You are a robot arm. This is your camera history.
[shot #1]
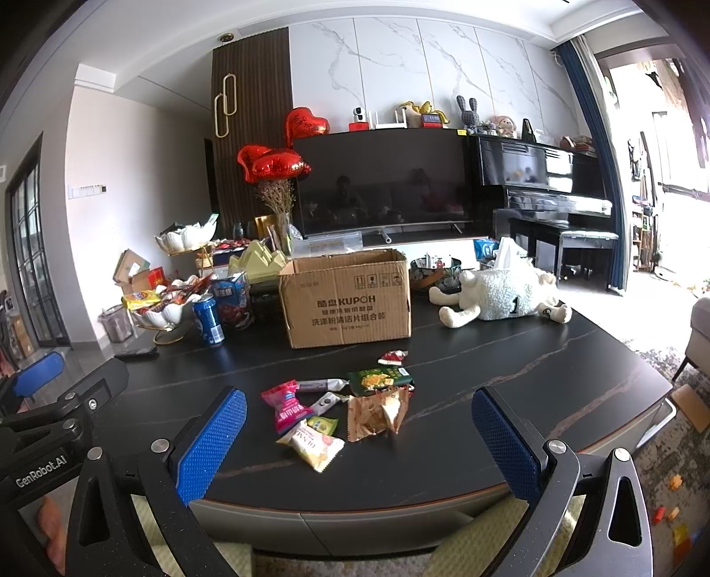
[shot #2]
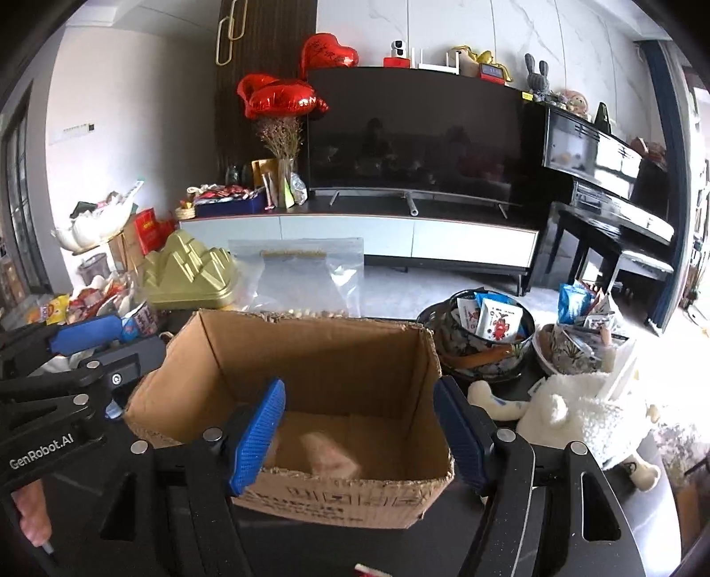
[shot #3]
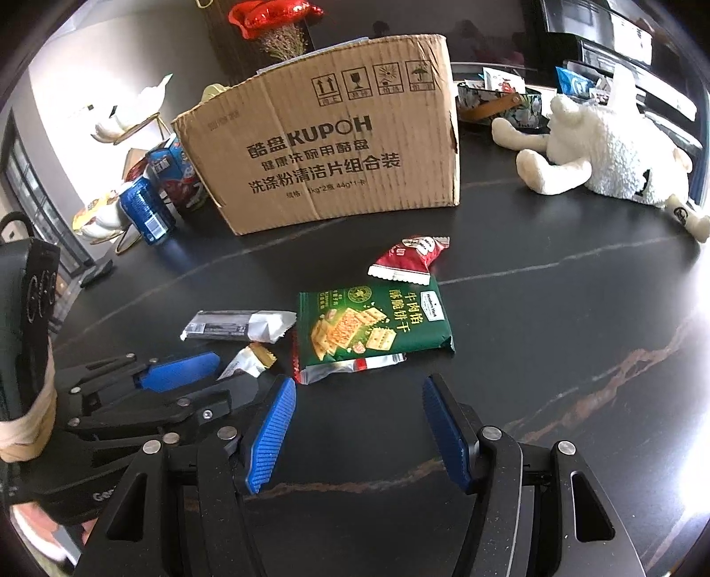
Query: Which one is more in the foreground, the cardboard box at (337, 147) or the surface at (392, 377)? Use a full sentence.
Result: For the cardboard box at (337, 147) versus the surface at (392, 377), closer to the camera is the surface at (392, 377).
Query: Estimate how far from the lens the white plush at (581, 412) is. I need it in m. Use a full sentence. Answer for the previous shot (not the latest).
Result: The scene depth at the white plush at (581, 412) is 0.202 metres.
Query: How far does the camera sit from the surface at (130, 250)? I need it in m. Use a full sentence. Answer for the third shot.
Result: From the lens, the surface at (130, 250) is about 0.394 metres away.
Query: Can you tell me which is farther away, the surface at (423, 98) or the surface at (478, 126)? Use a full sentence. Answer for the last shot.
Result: Between the surface at (423, 98) and the surface at (478, 126), the one lying at greater depth is the surface at (478, 126).
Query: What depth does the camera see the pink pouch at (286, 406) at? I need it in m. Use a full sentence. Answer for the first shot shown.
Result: The pink pouch at (286, 406) sits 0.344 metres from the camera.
